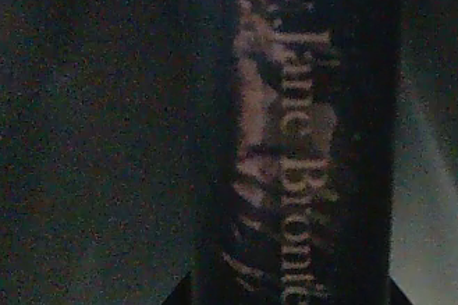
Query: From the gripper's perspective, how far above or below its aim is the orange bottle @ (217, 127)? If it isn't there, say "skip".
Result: skip
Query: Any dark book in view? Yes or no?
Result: Yes.
